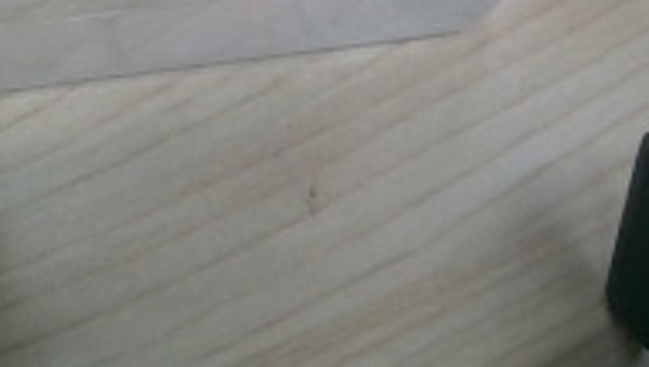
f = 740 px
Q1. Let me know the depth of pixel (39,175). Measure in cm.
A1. The depth is 10.2 cm.

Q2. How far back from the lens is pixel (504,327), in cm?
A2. Maybe 10.4 cm.

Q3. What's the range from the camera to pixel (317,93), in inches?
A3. Its depth is about 4.5 in.

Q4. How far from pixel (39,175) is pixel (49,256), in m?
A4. They're about 0.012 m apart.

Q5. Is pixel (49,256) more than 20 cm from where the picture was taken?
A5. No

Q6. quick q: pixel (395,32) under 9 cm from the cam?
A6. No

